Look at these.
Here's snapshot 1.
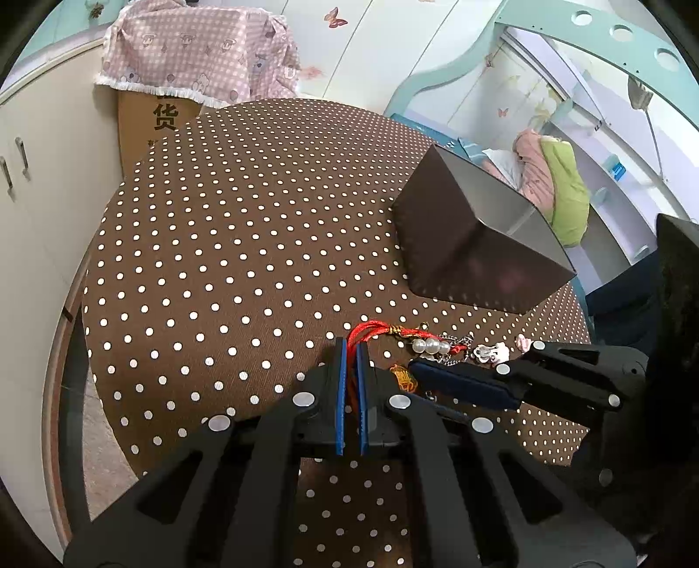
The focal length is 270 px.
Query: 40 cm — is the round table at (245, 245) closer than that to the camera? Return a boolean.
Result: True
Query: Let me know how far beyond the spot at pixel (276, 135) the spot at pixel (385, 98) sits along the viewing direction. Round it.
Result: 106 cm.
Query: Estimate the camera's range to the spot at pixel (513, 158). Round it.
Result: 121 cm.
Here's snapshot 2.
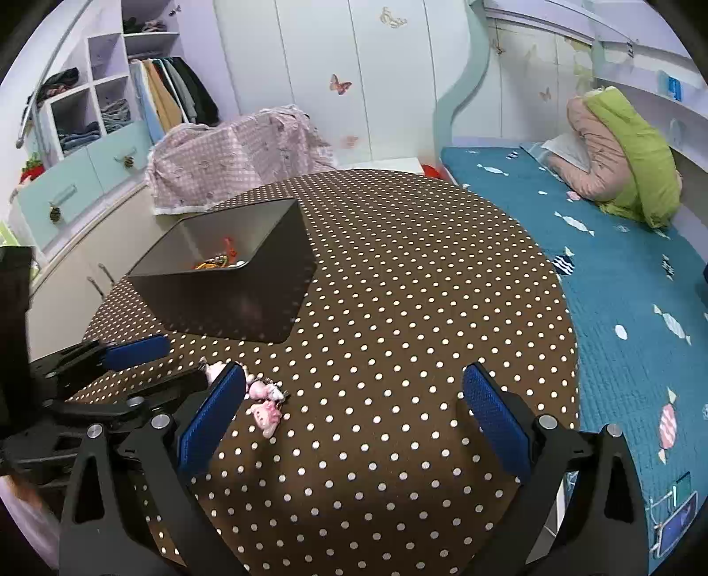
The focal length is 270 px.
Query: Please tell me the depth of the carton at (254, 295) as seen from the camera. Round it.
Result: 16 cm.
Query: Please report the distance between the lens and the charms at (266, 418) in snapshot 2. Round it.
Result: 14 cm.
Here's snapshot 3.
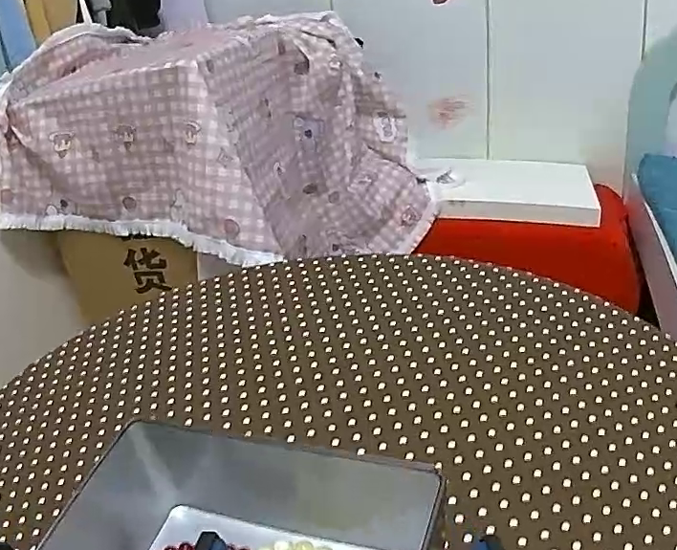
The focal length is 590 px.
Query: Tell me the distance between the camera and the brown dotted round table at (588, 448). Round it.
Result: 28 cm.
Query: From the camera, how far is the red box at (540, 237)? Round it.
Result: 126 cm.
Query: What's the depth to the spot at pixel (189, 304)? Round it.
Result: 46 cm.
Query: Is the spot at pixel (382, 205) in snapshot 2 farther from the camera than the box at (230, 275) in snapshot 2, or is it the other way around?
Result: The spot at pixel (382, 205) in snapshot 2.
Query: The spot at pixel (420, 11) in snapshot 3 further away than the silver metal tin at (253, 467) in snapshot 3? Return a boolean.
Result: True
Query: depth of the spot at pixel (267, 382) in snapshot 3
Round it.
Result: 37 cm.
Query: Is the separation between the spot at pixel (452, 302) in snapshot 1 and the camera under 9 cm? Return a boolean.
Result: False
